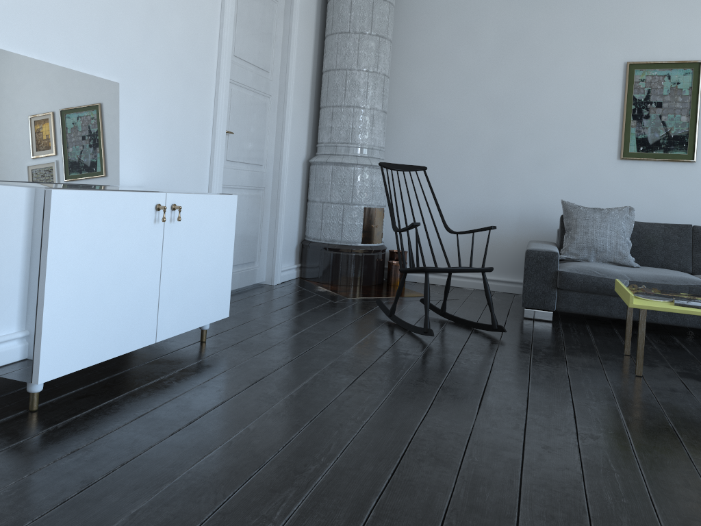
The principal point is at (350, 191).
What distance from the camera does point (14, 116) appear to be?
2357 mm

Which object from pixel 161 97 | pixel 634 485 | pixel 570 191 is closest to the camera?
pixel 634 485

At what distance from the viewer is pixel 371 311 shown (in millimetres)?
4051

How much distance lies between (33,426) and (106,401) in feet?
0.89

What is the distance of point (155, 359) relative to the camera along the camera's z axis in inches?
103

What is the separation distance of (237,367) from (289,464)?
36.4 inches

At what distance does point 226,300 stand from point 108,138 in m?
0.97

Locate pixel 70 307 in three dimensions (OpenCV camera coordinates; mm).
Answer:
(-924, 386, 1992)

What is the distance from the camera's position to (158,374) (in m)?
2.43

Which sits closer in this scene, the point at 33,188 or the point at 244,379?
the point at 33,188

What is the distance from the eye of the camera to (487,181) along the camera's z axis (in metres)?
5.36

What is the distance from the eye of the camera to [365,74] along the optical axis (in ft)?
16.8

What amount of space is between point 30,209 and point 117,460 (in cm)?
81

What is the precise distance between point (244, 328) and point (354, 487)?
1.79 metres

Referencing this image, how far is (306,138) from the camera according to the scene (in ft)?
17.4

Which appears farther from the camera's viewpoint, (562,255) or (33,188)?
(562,255)

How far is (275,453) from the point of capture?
5.87 feet

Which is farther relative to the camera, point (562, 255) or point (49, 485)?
point (562, 255)

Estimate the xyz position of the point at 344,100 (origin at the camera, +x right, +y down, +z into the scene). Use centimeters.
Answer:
(-5, -77, 513)

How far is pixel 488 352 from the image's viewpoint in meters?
3.16

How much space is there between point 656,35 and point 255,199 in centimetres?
354

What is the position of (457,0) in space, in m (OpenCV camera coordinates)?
(0.97, -1.73, 5.48)

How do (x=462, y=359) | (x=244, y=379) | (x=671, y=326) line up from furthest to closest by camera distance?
(x=671, y=326)
(x=462, y=359)
(x=244, y=379)
